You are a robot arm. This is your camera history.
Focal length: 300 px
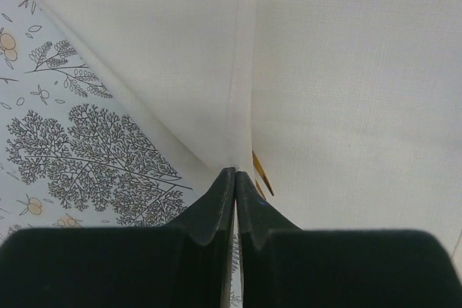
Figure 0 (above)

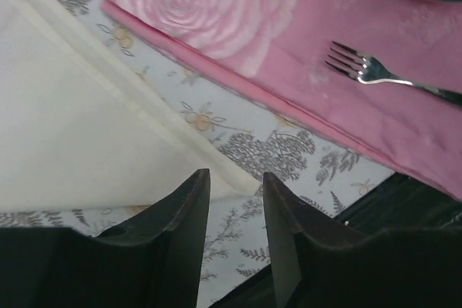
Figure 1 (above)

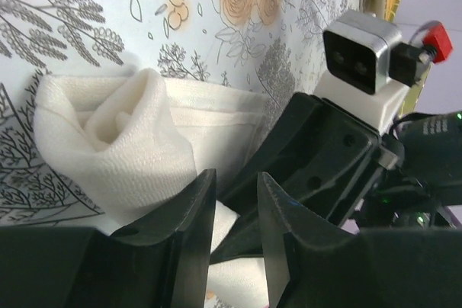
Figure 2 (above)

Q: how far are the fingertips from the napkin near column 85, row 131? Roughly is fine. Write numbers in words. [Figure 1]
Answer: six inches
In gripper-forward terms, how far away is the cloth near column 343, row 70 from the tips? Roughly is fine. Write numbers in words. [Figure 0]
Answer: two inches
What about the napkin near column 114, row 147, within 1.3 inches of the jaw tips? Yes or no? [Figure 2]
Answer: no
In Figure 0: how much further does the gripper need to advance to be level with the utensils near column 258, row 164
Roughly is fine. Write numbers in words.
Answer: one inch
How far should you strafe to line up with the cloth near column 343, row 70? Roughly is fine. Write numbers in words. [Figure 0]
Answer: two inches to the right
